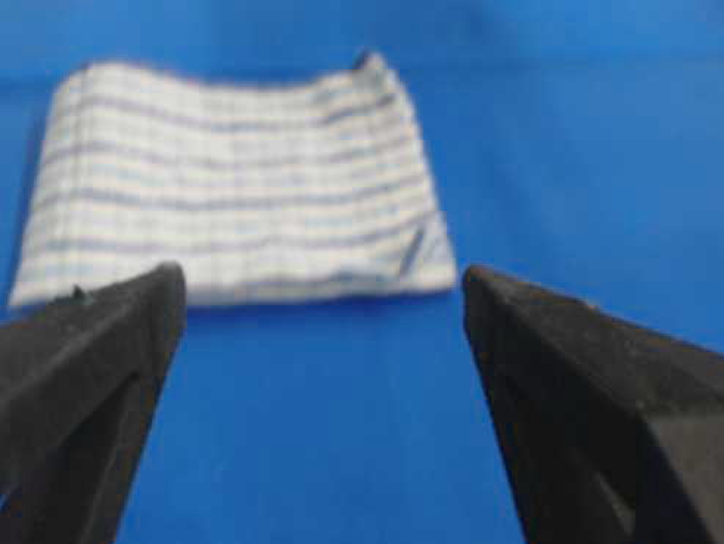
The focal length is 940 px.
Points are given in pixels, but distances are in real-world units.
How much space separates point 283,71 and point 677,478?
1.341ft

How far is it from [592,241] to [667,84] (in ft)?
0.415

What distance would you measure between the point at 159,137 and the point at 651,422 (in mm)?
372

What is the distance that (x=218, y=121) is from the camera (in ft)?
1.461

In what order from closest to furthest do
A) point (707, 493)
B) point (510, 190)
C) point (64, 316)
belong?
point (707, 493), point (64, 316), point (510, 190)

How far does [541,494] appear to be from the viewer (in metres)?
0.131

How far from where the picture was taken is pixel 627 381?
105 millimetres

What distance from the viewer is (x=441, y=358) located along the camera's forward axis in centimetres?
36.8

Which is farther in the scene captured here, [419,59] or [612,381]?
[419,59]

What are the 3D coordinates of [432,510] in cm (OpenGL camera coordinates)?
(2.4, -8.3, -32.8)

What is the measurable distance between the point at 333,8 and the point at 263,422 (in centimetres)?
26.2

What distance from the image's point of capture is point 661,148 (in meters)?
0.454

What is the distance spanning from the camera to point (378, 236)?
0.403 metres

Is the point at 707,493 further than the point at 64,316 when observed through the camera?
No

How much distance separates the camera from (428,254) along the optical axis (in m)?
0.396

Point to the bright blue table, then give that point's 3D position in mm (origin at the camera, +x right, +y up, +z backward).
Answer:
(301,496), at (-21, -78, -327)

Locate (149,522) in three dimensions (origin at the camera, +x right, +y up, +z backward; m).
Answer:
(-0.072, -0.085, -0.317)

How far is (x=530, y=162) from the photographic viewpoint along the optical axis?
443mm
